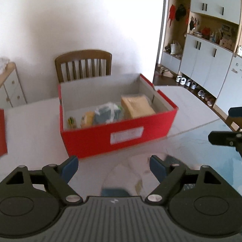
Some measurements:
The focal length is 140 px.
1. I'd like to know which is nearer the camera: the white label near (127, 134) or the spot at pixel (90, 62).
the white label near (127, 134)
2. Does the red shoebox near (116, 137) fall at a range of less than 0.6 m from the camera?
yes
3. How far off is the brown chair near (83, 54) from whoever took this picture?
0.979 m
